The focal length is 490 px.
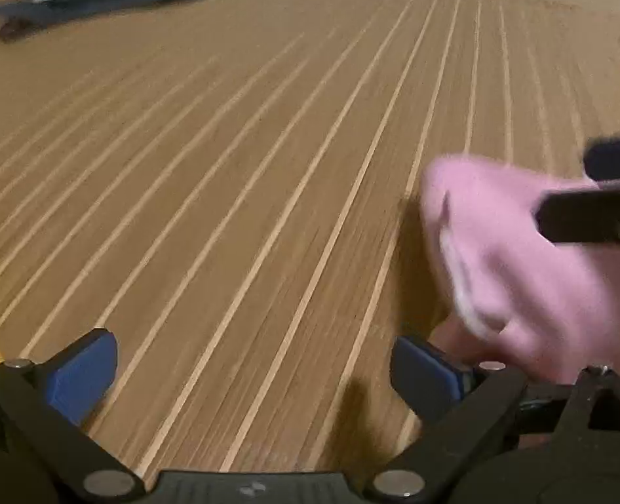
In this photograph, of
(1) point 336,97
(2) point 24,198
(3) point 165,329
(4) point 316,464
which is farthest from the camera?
(1) point 336,97

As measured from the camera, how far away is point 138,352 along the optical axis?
0.641 ft

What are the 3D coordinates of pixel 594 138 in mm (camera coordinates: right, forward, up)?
(213, 311, 81)

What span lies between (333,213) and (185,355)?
0.353ft

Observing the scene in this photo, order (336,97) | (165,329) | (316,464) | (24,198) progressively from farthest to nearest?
(336,97) > (24,198) > (165,329) > (316,464)

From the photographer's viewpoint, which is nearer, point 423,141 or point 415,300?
point 415,300

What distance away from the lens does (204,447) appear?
6.56 inches

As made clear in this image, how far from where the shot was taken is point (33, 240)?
0.807ft

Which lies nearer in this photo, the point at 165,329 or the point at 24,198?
the point at 165,329

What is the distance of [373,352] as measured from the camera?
0.636ft

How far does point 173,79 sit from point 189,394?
11.77 inches

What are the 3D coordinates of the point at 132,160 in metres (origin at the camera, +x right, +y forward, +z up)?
(-0.115, 0.299, 0.060)

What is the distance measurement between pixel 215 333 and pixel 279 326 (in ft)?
0.09

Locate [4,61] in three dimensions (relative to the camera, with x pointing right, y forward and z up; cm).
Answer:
(-37.2, 48.5, 23.7)

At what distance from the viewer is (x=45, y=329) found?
0.666 feet

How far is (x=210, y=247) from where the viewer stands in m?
0.24

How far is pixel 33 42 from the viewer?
524mm

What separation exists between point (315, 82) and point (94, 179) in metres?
0.19

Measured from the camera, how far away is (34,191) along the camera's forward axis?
11.03 inches

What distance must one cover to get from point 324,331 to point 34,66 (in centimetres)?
47.0

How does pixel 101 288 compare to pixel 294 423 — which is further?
pixel 101 288

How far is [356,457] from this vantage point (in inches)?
6.41

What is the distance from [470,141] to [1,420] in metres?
0.30
